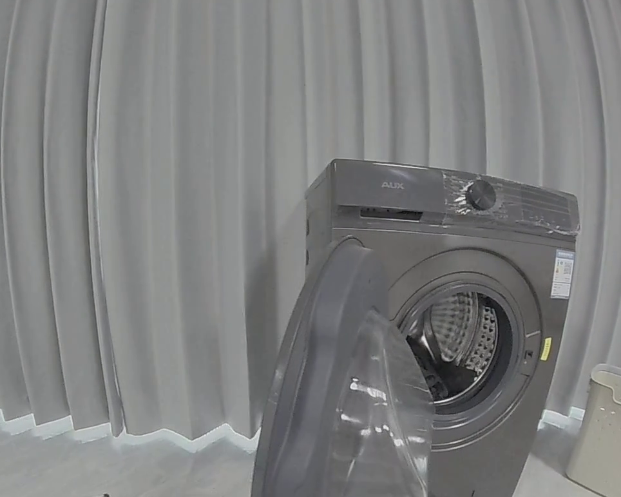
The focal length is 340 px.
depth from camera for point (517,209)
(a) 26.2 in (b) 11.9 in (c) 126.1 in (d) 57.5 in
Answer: a
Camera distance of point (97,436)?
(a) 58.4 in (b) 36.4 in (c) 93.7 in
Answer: b
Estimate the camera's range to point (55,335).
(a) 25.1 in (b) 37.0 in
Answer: b
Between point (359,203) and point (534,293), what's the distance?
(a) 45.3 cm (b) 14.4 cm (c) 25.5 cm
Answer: a
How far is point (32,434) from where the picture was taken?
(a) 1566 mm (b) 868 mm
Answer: b
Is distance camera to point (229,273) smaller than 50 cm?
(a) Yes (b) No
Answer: b
